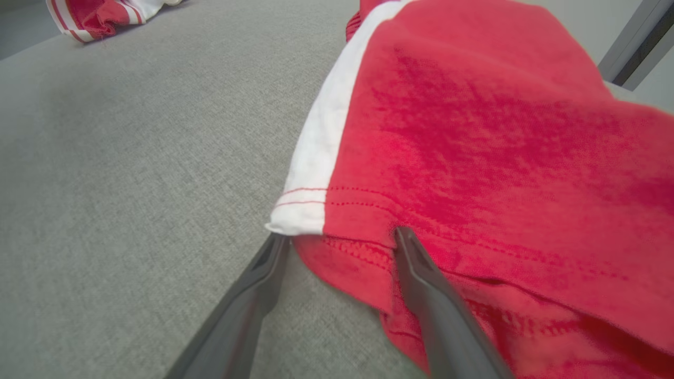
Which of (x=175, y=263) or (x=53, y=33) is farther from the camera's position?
(x=53, y=33)

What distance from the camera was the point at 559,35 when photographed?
126 mm

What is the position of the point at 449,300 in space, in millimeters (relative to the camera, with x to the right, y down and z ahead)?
(31, 25, 71)

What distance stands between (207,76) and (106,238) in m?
0.13

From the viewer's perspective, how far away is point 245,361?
65mm

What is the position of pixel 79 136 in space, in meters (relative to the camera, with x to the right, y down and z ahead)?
(-0.168, -0.048, 0.164)

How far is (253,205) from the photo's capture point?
119 mm

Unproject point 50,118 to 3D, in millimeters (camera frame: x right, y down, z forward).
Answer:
(-209, -67, 180)

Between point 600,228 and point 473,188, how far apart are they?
0.149 ft

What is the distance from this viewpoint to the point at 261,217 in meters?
0.12

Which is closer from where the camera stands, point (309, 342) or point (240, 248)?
point (309, 342)

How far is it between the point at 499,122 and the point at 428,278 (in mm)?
67

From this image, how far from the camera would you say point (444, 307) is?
7.0 cm

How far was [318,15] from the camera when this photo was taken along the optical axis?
265 millimetres

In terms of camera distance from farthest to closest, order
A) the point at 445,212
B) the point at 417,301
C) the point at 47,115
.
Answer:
the point at 47,115, the point at 445,212, the point at 417,301

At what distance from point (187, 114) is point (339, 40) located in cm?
13.9

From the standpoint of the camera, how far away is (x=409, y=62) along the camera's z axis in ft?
0.31

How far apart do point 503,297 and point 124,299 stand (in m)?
0.14

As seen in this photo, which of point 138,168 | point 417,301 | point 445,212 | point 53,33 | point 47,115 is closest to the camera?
point 417,301

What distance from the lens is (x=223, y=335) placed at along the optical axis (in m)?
0.06

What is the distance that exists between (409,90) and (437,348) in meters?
0.09

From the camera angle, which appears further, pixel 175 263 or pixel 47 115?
pixel 47 115

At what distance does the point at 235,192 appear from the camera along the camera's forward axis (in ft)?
0.41
